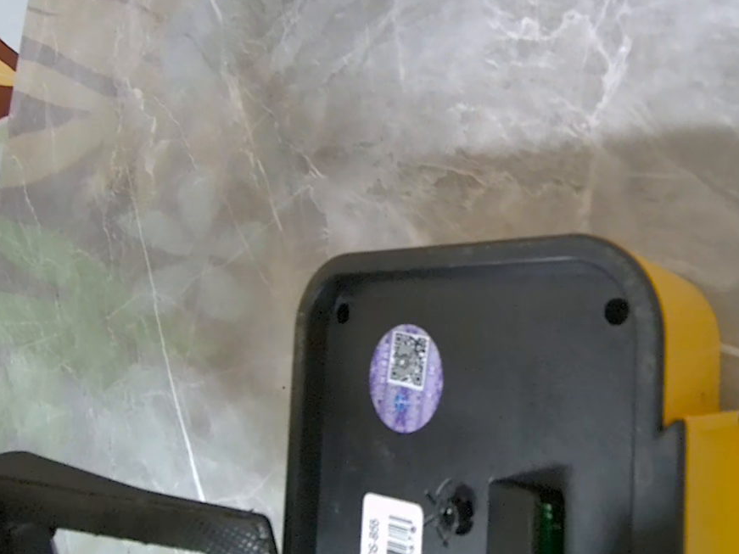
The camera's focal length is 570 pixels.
[request] Based on this photo, what's the distance between the surface at (61, 326) and the surface at (688, 235)?
1. 941 millimetres
2. 365 millimetres
3. 586 millimetres
[reply] 2. 365 millimetres
[request] Which is farther from the spot the photo was taken from, the surface at (242, 211) or the surface at (593, 344)?
1. the surface at (593, 344)
2. the surface at (242, 211)
[reply] 2. the surface at (242, 211)
[request] Find out if the surface at (239, 215) is farther than 200 millimetres from the camera
1. No
2. Yes
[reply] 2. Yes
[request] What's the camera depth reading for the surface at (170, 543)?
1. 49 millimetres
2. 28 millimetres
3. 150 millimetres
4. 86 millimetres
[reply] 3. 150 millimetres
[request] Distance to the surface at (61, 326) exceeds distance to the surface at (228, 207) by how much?
1. 67 millimetres
2. 38 millimetres
3. 118 millimetres
4. 21 millimetres
[reply] 3. 118 millimetres
[request] What is the distance between the camera and the surface at (688, 235)?
1. 122 millimetres
2. 414 millimetres
3. 225 millimetres
[reply] 1. 122 millimetres
[request] Estimate how far the surface at (239, 215) lies from the surface at (228, 207) in the physical scene. Measure in mm.
[reply] 10 millimetres
[request] Based on this photo, what's the distance between the surface at (170, 543) and the surface at (242, 211)?
1. 66 millimetres
2. 143 millimetres
3. 31 millimetres
[reply] 2. 143 millimetres
